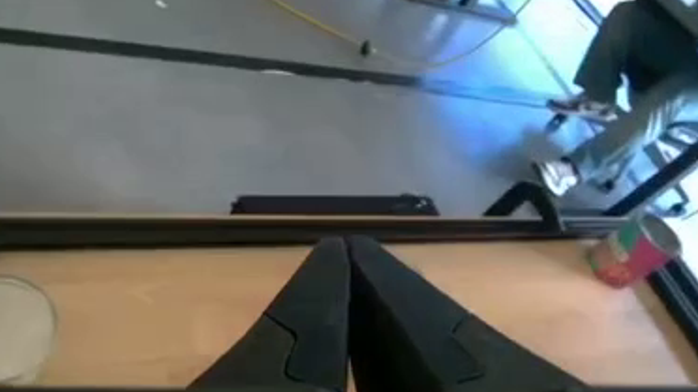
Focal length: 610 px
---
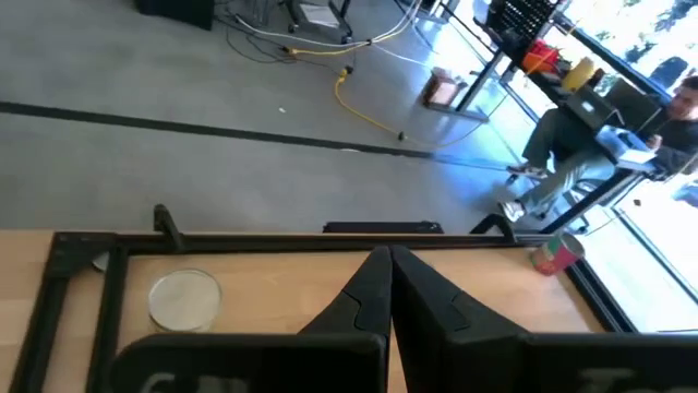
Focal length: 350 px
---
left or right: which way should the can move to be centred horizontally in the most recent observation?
left
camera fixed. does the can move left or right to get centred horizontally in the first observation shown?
left
